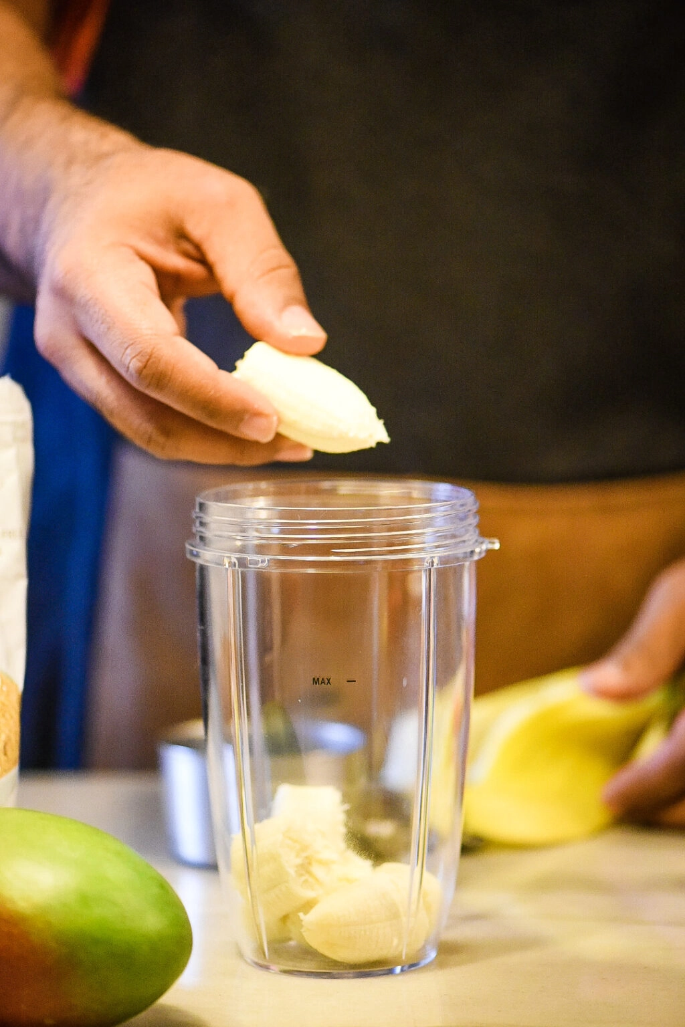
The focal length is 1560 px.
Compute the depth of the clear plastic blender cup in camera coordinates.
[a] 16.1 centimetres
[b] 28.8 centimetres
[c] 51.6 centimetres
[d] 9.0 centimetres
c
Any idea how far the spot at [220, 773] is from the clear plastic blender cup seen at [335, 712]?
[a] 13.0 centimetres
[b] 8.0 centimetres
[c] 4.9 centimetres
c
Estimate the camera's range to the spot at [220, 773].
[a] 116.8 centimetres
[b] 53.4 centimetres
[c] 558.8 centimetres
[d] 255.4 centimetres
b
